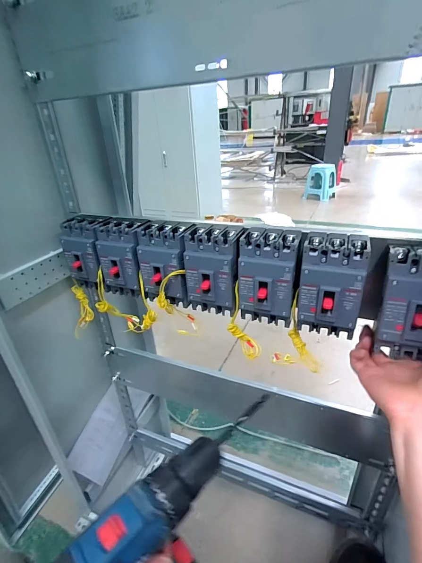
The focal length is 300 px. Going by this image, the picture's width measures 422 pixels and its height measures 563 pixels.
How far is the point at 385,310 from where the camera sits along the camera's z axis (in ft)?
1.145

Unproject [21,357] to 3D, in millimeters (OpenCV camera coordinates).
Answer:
(-339, 136, 532)

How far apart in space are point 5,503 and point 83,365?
50.7 centimetres

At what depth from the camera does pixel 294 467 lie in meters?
1.030

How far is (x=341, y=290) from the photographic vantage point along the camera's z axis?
365 millimetres

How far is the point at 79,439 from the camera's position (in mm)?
704

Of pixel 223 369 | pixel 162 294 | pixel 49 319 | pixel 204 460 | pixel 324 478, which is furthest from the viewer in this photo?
pixel 223 369

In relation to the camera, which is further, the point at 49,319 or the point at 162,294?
the point at 49,319

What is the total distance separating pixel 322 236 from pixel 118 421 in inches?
29.40

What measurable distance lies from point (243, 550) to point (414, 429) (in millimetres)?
842

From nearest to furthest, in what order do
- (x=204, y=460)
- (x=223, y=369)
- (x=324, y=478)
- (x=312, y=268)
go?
(x=204, y=460) → (x=312, y=268) → (x=324, y=478) → (x=223, y=369)

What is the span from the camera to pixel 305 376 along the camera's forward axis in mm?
1313

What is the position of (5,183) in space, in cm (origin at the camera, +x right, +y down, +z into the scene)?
(-33.2, -15.9, 48.2)

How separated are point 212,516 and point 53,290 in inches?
32.54

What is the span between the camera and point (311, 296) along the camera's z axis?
15.29 inches

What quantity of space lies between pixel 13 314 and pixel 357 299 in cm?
53.7

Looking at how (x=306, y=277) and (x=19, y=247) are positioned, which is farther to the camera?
(x=19, y=247)

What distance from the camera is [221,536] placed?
0.866 m

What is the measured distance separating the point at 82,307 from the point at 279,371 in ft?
3.353

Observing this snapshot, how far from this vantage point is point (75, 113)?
581mm

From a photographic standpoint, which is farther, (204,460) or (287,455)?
(287,455)

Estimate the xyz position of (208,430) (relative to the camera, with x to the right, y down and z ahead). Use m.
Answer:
(-0.010, 0.600, 1.204)

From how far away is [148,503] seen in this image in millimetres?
239
